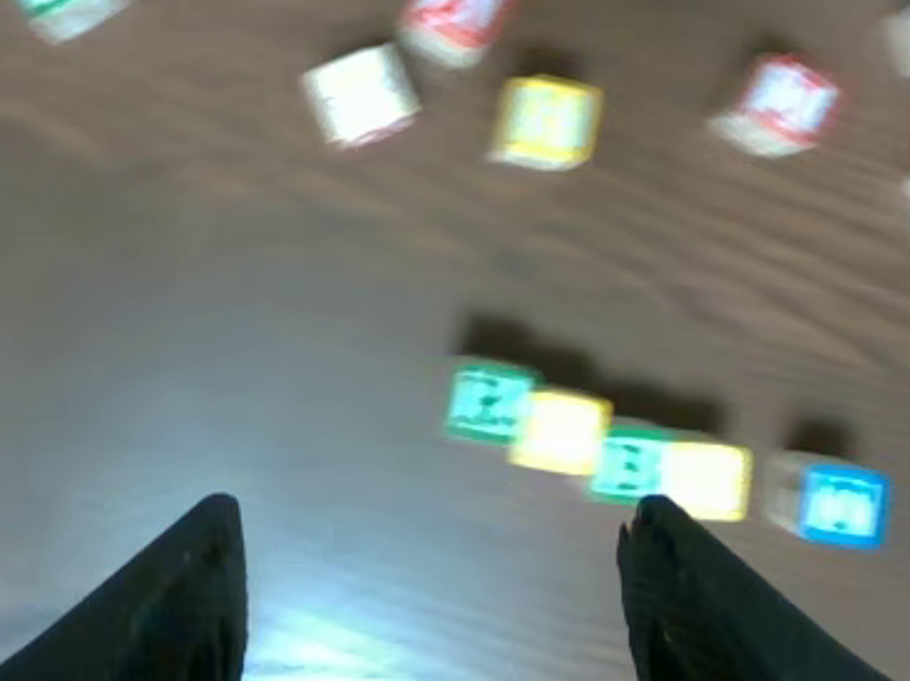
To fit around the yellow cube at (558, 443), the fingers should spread 3 cm.
